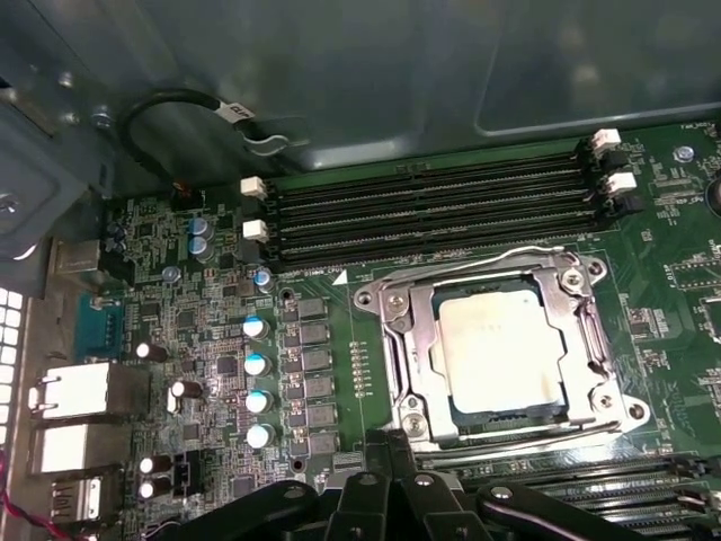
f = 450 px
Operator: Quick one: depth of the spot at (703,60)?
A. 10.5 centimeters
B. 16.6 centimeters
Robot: B. 16.6 centimeters
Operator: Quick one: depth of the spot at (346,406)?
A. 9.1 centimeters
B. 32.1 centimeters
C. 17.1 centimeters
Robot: C. 17.1 centimeters
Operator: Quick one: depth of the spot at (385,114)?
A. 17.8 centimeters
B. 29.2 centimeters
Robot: A. 17.8 centimeters
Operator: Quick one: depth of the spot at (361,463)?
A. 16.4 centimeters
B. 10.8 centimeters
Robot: A. 16.4 centimeters
